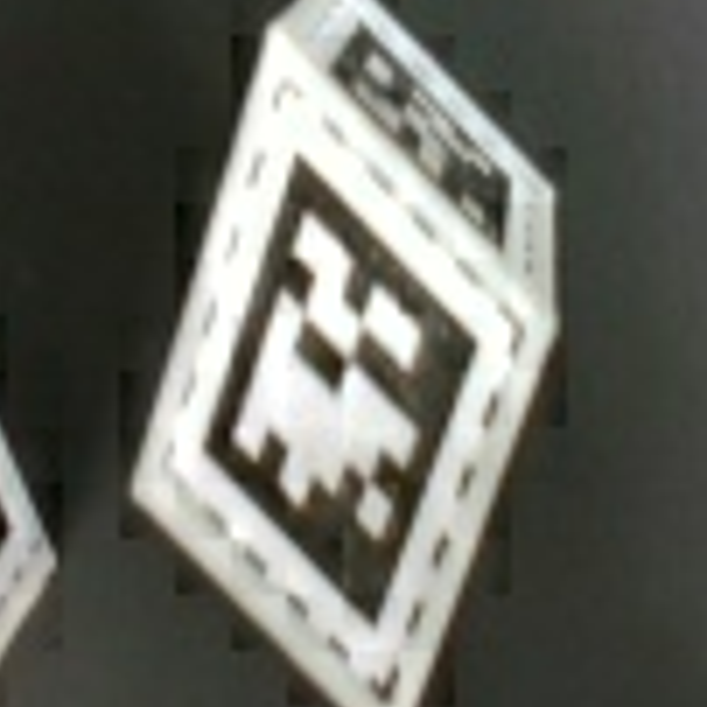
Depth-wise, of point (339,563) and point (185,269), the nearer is point (339,563).
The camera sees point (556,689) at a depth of 5.5 inches.
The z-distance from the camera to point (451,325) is 4.0 inches.
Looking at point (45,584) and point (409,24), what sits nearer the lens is point (409,24).
